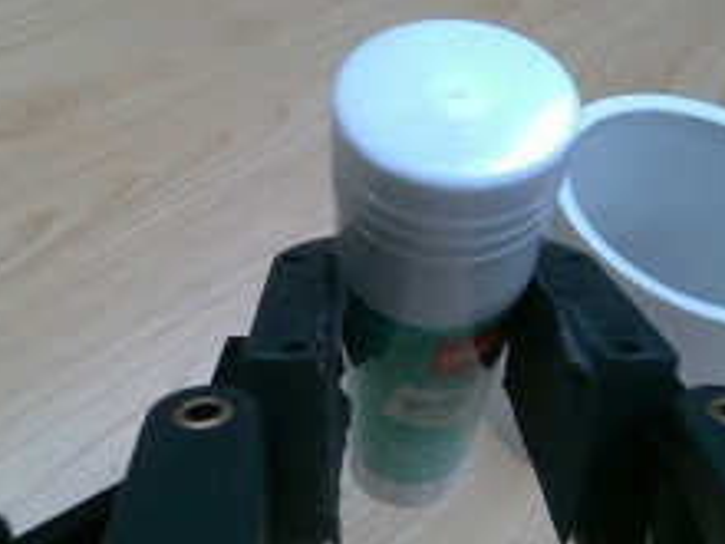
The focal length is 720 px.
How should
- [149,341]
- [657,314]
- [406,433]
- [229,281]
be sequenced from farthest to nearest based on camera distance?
1. [229,281]
2. [149,341]
3. [657,314]
4. [406,433]

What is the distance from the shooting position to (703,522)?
2.52 inches

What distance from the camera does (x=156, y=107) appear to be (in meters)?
0.33

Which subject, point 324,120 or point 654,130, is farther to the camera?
point 324,120

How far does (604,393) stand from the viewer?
0.07 m

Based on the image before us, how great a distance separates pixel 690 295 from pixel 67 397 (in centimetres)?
20.7

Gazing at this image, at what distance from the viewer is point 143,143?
0.31 meters

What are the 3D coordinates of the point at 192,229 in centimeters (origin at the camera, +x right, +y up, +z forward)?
(-6.8, 1.7, 28.4)

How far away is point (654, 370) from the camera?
7.5cm

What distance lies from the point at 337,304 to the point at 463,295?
0.055 ft

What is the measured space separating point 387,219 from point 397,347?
0.02 meters

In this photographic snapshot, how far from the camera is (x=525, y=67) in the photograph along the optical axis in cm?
7.9

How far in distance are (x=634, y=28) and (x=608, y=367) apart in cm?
41.0

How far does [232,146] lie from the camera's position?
317 mm

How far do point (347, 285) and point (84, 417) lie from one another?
167mm

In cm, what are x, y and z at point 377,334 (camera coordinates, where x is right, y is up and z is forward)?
(0.2, -0.8, 9.3)

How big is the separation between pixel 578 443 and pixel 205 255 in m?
0.22

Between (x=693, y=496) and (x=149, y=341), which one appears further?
(x=149, y=341)

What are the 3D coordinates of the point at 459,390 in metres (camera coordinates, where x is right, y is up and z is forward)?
(0.014, -0.017, 0.101)

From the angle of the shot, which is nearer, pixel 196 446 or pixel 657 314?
pixel 196 446

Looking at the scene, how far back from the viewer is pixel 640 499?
79 mm

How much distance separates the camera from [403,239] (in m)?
0.08

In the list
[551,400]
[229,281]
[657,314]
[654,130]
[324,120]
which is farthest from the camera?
[324,120]
